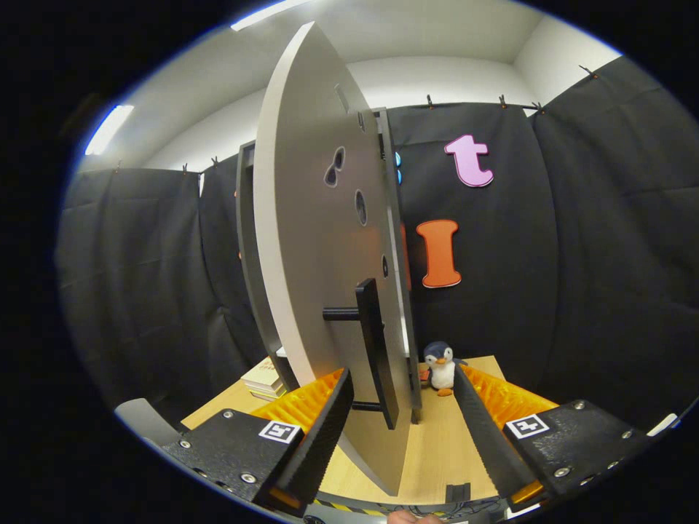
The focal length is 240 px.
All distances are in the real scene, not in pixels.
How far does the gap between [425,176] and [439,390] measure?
34.44 inches

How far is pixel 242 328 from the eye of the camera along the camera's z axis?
1.138m

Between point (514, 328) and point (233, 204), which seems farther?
point (233, 204)

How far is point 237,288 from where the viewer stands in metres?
1.133

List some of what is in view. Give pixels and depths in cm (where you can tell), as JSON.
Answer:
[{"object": "small plush penguin", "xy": [442, 367], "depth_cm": 61.3}, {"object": "wooden table", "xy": [436, 452]}, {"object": "grey shoe cabinet door", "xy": [312, 241]}]

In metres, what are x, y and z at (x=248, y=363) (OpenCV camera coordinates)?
(-0.604, 0.633, 1.153)

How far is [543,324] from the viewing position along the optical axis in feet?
2.296

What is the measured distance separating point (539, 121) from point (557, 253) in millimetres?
679

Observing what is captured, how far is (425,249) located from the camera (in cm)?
87.3

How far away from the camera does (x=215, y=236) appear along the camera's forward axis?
1.166 m

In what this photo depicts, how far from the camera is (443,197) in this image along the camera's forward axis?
819 millimetres

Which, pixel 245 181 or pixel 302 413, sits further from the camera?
pixel 245 181

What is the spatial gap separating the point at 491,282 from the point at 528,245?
228mm

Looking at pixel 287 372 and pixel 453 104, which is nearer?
pixel 287 372

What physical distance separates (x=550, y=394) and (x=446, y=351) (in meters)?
0.788

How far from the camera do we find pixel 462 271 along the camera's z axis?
0.828 metres

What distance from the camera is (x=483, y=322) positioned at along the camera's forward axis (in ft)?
2.667

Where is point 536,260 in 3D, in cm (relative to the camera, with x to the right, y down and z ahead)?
(70.3, -1.6, 70.1)
